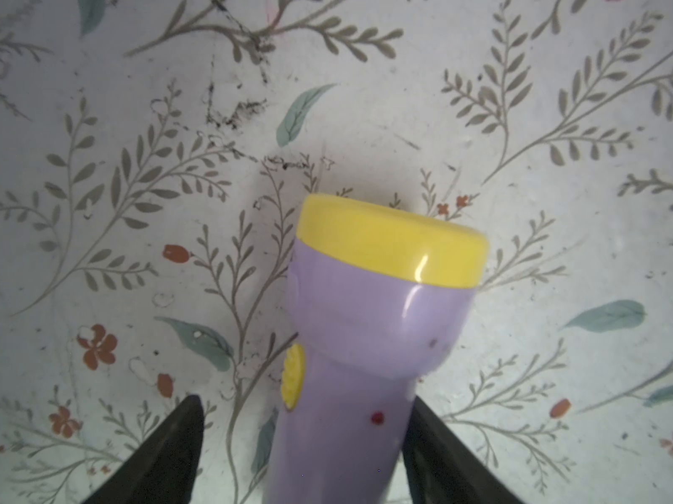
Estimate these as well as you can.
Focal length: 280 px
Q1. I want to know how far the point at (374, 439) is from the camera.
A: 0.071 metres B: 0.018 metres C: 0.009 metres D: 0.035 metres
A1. A

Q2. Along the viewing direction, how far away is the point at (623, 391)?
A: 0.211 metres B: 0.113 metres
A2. B

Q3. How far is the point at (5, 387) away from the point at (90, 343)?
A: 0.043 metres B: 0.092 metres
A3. A

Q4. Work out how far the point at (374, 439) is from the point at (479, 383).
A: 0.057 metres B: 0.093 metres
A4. A

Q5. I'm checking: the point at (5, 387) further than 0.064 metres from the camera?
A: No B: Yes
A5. B

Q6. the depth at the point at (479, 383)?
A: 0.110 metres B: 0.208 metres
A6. A

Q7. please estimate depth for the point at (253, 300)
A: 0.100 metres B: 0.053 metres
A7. A

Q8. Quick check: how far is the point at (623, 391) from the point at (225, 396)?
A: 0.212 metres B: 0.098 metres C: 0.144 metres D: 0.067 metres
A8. C

